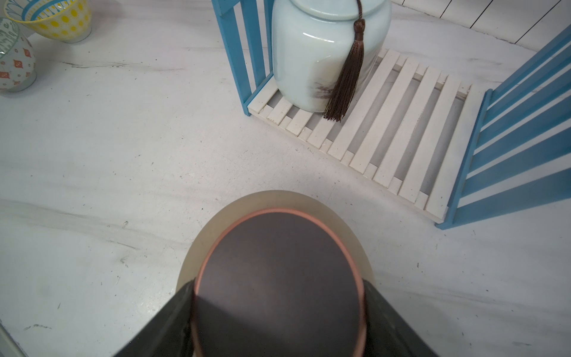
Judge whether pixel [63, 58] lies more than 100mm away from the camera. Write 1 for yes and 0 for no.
1
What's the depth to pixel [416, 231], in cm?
23.5cm
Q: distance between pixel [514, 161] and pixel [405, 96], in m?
0.157m
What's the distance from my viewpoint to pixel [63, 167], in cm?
27.3cm
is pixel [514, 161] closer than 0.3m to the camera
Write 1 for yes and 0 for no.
1
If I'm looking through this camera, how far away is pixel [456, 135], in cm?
26.7cm
